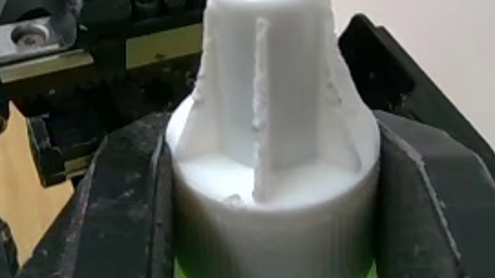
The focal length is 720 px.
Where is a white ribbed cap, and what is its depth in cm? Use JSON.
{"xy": [274, 134], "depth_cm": 7.9}
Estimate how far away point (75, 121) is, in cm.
14.1
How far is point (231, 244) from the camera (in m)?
0.083
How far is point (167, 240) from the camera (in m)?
0.073
